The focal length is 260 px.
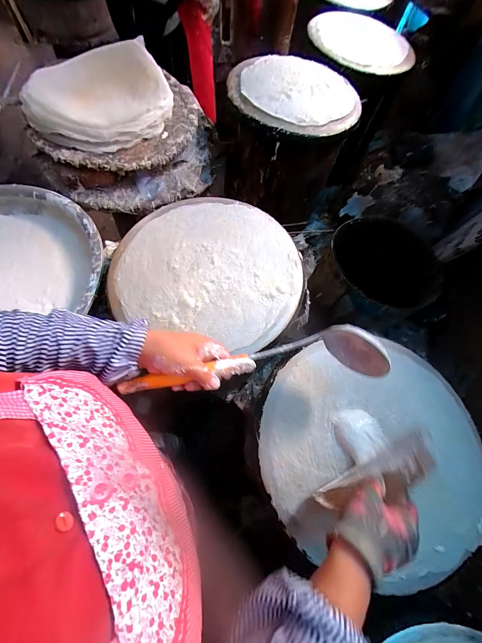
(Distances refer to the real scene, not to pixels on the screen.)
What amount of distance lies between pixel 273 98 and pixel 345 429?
0.817 metres

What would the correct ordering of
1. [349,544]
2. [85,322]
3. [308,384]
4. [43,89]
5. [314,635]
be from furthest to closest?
[43,89]
[308,384]
[85,322]
[349,544]
[314,635]

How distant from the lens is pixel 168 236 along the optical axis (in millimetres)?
540

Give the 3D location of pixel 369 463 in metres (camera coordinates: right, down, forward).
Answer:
(0.188, 0.207, 0.382)

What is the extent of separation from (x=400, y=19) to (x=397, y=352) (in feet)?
6.970

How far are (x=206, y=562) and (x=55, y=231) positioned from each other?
135.9cm

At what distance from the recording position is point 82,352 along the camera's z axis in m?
0.305

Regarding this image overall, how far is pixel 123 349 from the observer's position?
1.024ft

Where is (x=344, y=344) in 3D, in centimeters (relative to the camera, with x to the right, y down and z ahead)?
(15.2, 3.4, 38.2)

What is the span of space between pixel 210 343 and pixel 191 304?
152 millimetres

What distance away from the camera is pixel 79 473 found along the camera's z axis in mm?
189

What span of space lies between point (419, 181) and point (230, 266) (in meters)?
0.839

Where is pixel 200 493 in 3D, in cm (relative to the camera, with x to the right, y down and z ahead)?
(-19.0, 80.8, 123.1)

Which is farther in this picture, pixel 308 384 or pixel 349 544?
pixel 308 384

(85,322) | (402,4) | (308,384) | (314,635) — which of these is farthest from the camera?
(402,4)

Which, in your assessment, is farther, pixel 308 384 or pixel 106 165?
pixel 106 165

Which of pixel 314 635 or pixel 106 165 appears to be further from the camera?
pixel 106 165

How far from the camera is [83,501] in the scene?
0.182 metres

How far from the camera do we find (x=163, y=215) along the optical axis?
0.562 meters

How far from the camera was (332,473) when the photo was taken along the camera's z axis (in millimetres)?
395

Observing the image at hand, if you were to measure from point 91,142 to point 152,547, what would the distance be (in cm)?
81.9

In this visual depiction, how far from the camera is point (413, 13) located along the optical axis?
4.905 feet

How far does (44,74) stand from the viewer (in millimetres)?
724
